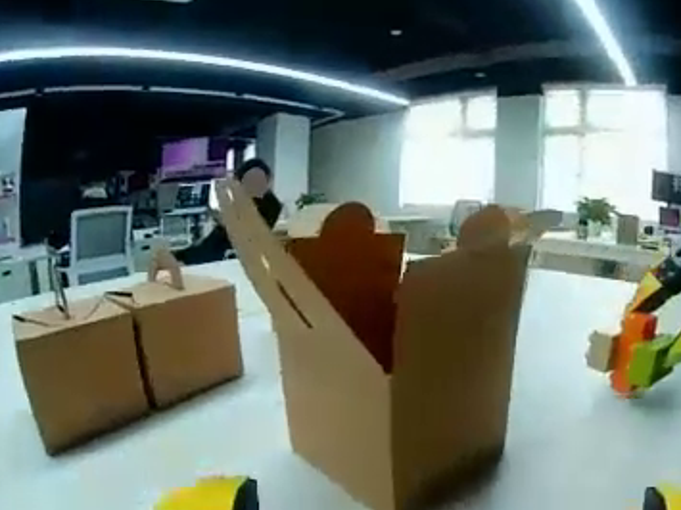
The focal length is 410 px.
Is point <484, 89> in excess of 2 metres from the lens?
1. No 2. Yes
2
